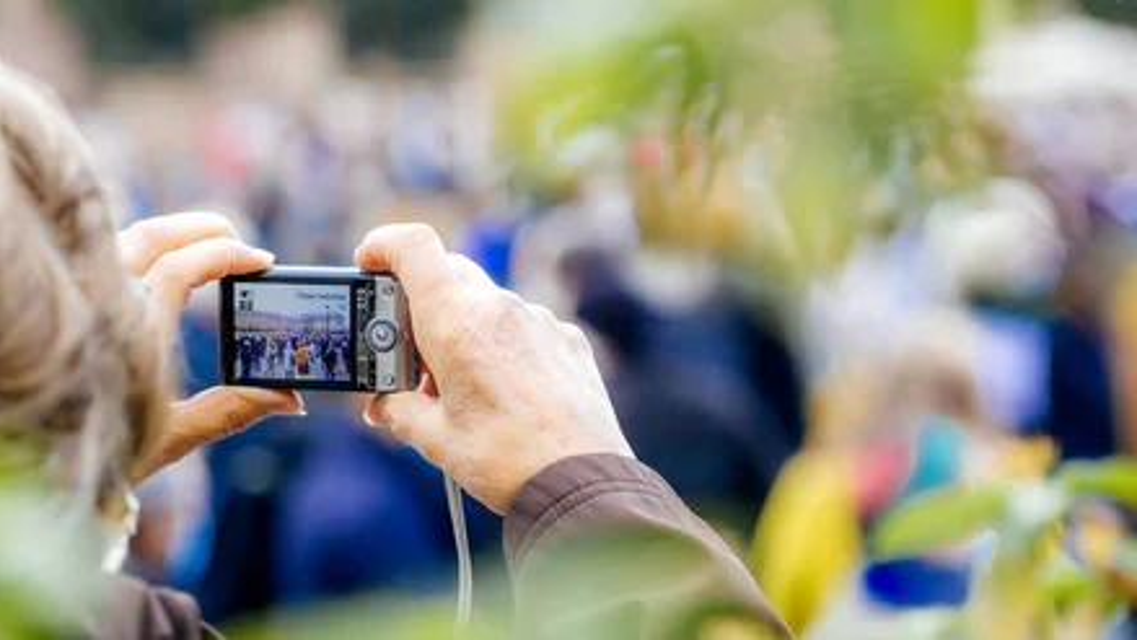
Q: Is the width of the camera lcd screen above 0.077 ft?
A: yes
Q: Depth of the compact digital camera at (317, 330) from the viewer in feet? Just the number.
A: 5
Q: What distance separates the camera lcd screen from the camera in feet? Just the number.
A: 5
